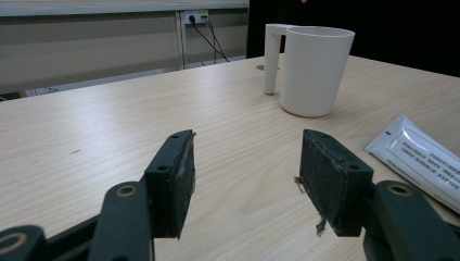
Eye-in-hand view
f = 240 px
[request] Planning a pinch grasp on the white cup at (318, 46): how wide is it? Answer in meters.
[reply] Best guess: 0.104 meters.
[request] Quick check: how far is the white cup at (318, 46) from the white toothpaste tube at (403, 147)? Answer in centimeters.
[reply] Around 12.6 centimeters.
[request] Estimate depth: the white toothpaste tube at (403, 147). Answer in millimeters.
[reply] 200 millimeters, roughly.
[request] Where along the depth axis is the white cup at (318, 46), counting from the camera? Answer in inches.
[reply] The white cup at (318, 46) sits about 9.7 inches away.
